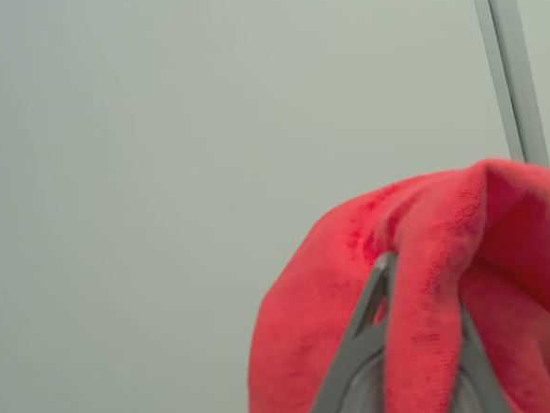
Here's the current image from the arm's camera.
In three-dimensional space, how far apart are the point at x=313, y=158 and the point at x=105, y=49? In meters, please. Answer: 0.222
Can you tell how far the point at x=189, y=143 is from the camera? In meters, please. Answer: 0.498
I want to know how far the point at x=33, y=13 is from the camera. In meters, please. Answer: 0.451
